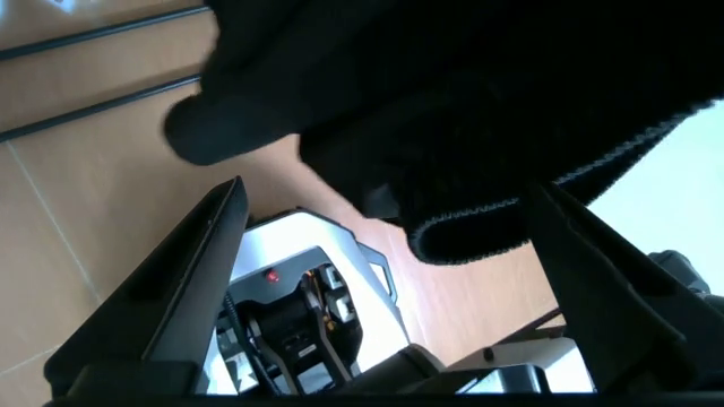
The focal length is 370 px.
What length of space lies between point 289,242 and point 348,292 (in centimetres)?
22.2

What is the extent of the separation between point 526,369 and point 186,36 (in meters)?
1.092

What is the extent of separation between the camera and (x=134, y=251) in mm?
972

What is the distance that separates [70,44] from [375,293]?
981 millimetres

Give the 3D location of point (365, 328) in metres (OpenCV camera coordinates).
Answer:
(0.023, 0.337, 0.997)

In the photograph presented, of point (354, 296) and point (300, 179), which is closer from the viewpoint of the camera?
point (354, 296)

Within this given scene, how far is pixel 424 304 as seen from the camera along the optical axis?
1392mm

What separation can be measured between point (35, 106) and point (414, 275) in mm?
1198

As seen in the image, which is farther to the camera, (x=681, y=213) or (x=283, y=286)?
(x=681, y=213)

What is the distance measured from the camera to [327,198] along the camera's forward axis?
119.4 cm

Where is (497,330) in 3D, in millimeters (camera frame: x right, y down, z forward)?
(588, 537, 1554)

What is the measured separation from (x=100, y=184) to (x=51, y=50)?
335 mm

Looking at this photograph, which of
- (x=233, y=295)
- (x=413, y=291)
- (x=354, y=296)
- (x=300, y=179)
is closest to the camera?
(x=233, y=295)

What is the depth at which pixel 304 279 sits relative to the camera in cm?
103.6

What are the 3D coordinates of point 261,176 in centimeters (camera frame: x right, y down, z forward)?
(-28.3, -7.8, 110.4)

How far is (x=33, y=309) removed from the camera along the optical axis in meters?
0.884

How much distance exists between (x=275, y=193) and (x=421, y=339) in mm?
775

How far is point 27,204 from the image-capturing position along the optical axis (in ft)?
2.873

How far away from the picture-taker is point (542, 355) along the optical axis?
347 mm

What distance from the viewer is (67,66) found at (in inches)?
35.40

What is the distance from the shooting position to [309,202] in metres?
1.169

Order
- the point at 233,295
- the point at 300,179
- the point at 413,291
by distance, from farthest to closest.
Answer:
1. the point at 413,291
2. the point at 300,179
3. the point at 233,295
